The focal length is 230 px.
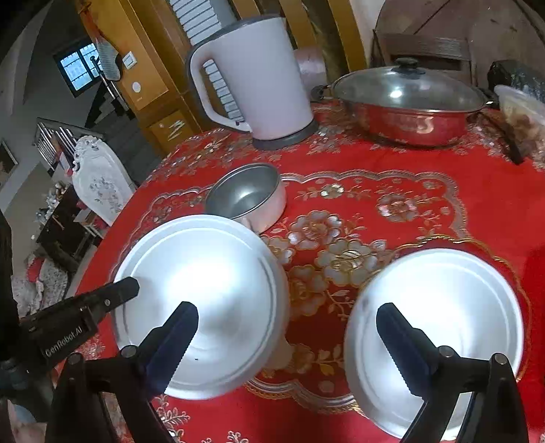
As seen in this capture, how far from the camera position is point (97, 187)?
2.693ft

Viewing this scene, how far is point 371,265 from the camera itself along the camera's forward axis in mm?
195

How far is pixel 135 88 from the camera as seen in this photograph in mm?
887

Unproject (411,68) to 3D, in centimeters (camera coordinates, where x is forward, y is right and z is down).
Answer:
(24.8, 21.4, -25.4)

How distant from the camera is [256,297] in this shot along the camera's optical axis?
16.2 centimetres

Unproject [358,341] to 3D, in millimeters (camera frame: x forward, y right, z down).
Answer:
(117, 52, 73)

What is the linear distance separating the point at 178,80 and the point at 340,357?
1.18 meters

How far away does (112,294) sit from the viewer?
0.463 ft

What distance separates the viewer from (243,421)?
0.14 meters

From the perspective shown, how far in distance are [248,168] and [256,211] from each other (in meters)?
0.10

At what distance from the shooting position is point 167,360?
2.87 inches

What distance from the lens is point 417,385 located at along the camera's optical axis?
54 millimetres

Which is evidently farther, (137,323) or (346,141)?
(346,141)

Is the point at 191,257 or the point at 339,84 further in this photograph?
the point at 339,84

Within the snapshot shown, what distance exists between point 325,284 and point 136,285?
17.3 centimetres

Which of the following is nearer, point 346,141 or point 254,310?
point 254,310

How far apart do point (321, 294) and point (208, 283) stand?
0.340 ft

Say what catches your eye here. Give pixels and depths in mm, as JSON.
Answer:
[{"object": "big plate", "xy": [203, 299], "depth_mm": 188}, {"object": "kettle", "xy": [258, 79], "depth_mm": 316}, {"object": "small plate", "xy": [442, 318], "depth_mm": 129}]
